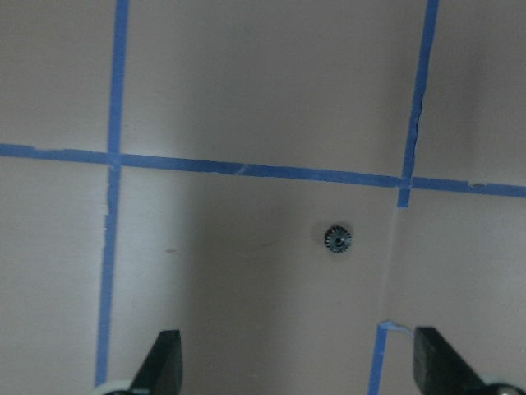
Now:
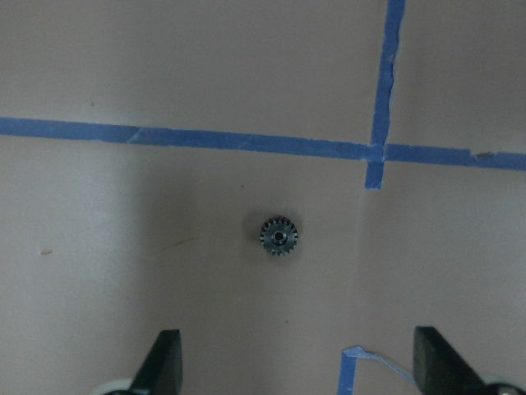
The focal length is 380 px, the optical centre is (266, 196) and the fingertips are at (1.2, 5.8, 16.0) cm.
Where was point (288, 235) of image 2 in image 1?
[345, 239]
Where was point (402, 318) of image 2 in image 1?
[421, 300]
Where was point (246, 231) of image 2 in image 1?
[314, 236]
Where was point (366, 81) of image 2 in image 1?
[399, 134]
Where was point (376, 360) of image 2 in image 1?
[401, 331]
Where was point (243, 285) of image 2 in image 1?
[310, 276]
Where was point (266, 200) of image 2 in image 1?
[329, 214]
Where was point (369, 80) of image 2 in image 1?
[401, 134]
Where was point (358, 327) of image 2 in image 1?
[390, 307]
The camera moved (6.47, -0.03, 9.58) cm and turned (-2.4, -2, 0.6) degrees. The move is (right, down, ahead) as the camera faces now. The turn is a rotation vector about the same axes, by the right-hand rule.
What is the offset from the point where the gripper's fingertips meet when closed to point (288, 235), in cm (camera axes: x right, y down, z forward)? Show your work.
In image 1: (345, 239)
Lens distortion: small
Without the rotation = (345, 239) rotated by (2.4, 2, -0.6) degrees = (359, 222)
Disparity in x = 359 − 288 = 71 px
Pixels from centre = 359 − 266 = 93 px
Depth = (focal length × move right − pixels from centre × move ahead) ÷ disparity = (380 × 6.47 − 93 × 9.58) ÷ 71 = (2458.6 − 890.94) ÷ 71 = 1567.66 ÷ 71 = 22.1 cm
Right of the camera = (x − centre x) × depth ÷ focal length = (288 − 266) × 22.1 ÷ 380 = 1.3 cm
Down from the camera = (y − centre y) × depth ÷ focal length = (235 − 196) × 22.1 ÷ 380 = 2.3 cm
From the fingertips = (right, down, depth) − fingertips = (1.3, 2.3, 22.1) − (1.2, 5.8, 16.0) = (0.1, -3.5, 6.1) cm
Between the fingers? no
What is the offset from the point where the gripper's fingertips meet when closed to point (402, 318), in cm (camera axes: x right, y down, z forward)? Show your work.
In image 1: (421, 300)
Lens distortion: small
Without the rotation = (421, 300) rotated by (2.4, 2, -0.6) degrees = (436, 283)
Disparity in y = 283 − 318 = -35 px
Pixels from centre = 283 − 196 = 87 px
Depth = (focal length × move down − pixels from centre × move ahead) ÷ disparity = (380 × (-0.03) − 87 × 9.58) ÷ (-35) = (-11.4 − 833.46) ÷ (-35) = -844.86 ÷ (-35) = 24.1 cm
Right of the camera = (x − centre x) × depth ÷ focal length = (402 − 266) × 24.1 ÷ 380 = 8.6 cm
Down from the camera = (y − centre y) × depth ÷ focal length = (318 − 196) × 24.1 ÷ 380 = 7.7 cm
From the fingertips = (right, down, depth) − fingertips = (8.6, 7.7, 24.1) − (1.2, 5.8, 16.0) = (7.4, 1.9, 8.1) cm
Between the fingers? no
